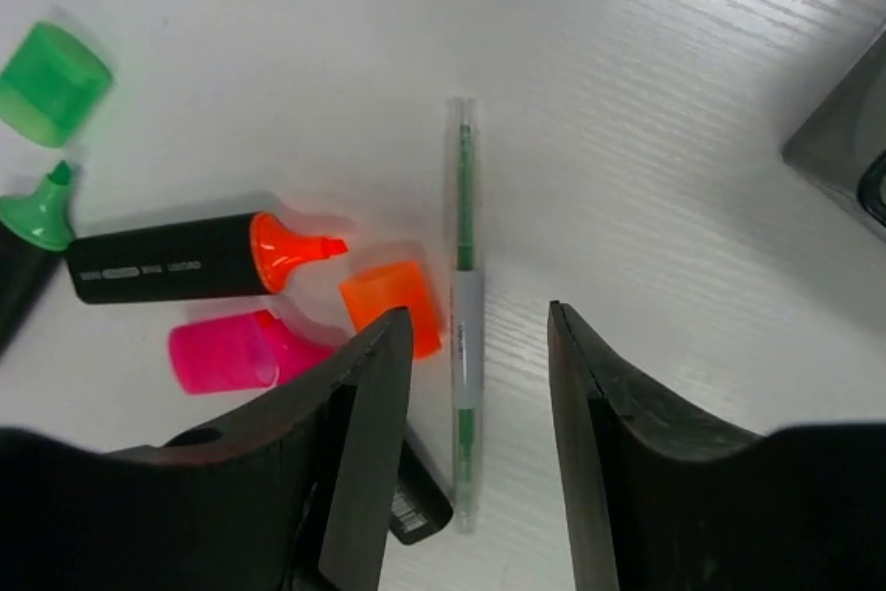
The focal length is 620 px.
The straight-line distance between the gripper tips and the green cap located at (53, 80) is one hundred fifty-seven millimetres.
The side offset from the fingertips to the dark grey holder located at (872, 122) works out to ninety-nine millimetres to the right.
In camera coordinates, the dark grey holder has a depth of one hundred fifty-two millimetres.
